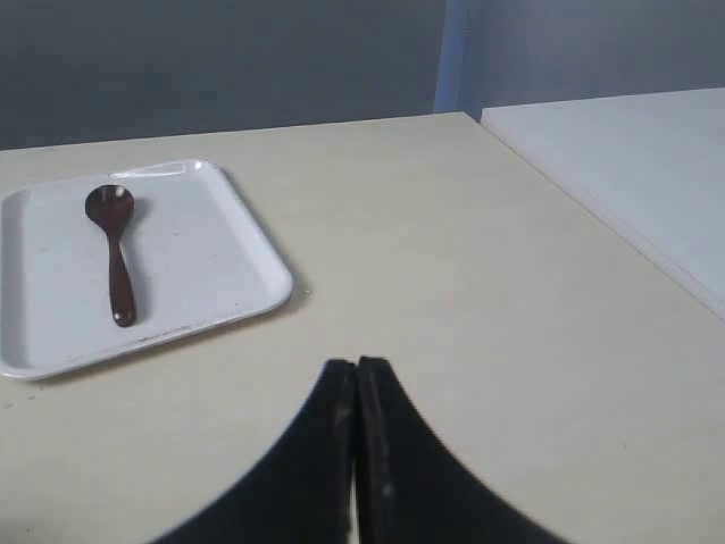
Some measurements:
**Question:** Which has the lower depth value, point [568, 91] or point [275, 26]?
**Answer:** point [275, 26]

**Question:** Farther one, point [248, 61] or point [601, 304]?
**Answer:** point [248, 61]

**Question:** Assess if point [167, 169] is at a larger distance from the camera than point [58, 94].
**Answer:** no

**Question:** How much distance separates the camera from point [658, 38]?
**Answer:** 104.6 centimeters

